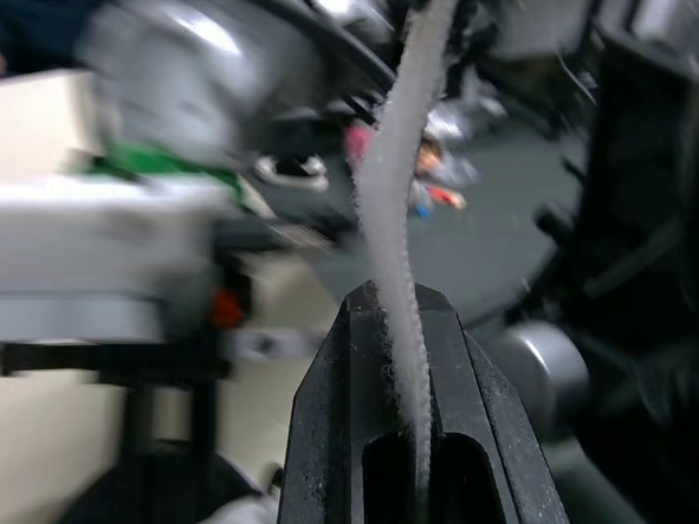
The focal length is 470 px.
### How far away does point (71, 362) sit from the point where this was shot?
Options: 0.231 meters | 0.079 meters | 0.135 meters
0.135 meters

### In this photo, does point (309, 82) lie less than 0.078 meters from the point the shot was taken from?
Options: No | Yes
No

### Between point (11, 309) and point (71, 362), how far is it?
Options: 0.007 meters | 0.015 meters | 0.003 meters | 0.033 meters
0.033 meters

